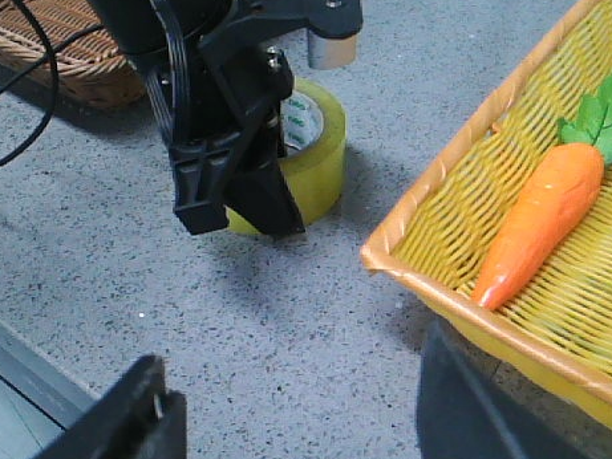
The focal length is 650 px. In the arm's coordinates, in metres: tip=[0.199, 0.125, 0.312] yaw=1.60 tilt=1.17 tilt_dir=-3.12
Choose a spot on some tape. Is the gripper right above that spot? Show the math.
Tape: at (321, 161)
Spot straight below the gripper: below the image
Offset right in the image ≈ 0.017 m
Offset up in the image ≈ 0.241 m
Image right, in the arm's axes = (cos(yaw), sin(yaw)) = (cos(1.60), sin(1.60)) = (-0.029, 1.000)
Image up, in the arm's axes = (-sin(yaw), cos(yaw)) = (-1.000, -0.029)
Move = offset right · image right + offset up · image up = 0.017 · (-0.029, 1.000) + 0.241 · (-1.000, -0.029) = (-0.241, 0.010) m
New position = tip + move = (0.199, 0.125) + (-0.241, 0.010) = (-0.042, 0.135) m
Length of the move = √((-0.241)² + 0.010²) = 0.241 m
Lined up (within 0.02 m)? 0.241 ≥ 0.02, so no
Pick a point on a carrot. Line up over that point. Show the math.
Carrot: at (540, 215)
Spot straight below the gripper: below the image
Offset right in the image ≈ 0.139 m
Offset up in the image ≈ 0.205 m
Image right, in the arm's axes = (cos(yaw), sin(yaw)) = (cos(1.60), sin(1.60)) = (-0.029, 1.000)
Image up, in the arm's axes = (-sin(yaw), cos(yaw)) = (-1.000, -0.029)
Move = offset right · image right + offset up · image up = 0.139 · (-0.029, 1.000) + 0.205 · (-1.000, -0.029) = (-0.209, 0.133) m
New position = tip + move = (0.199, 0.125) + (-0.209, 0.133) = (-0.010, 0.258) m
Length of the move = √((-0.209)² + 0.133²) = 0.248 m
Lined up before moving (within 0.02 m)? 0.248 ≥ 0.02, so no
